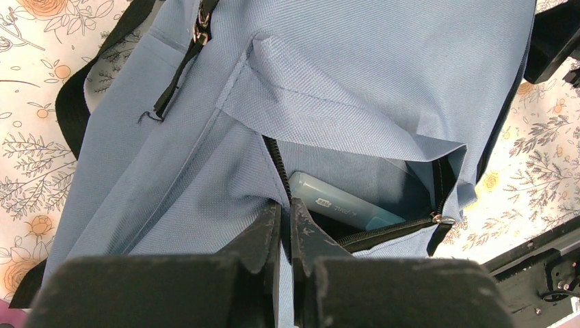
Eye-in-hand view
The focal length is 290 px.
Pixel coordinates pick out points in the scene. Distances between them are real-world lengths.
Query: What is the Euclidean distance between point (208, 218) and point (489, 89)? No need to be exact.
Result: ~0.26 metres.
Query: In this image, which is closer: point (53, 154) or point (414, 247)?
Result: Point (414, 247).
Query: I'd like the distance from the camera to point (208, 218). No need to be exact.
Result: ~0.16 metres.
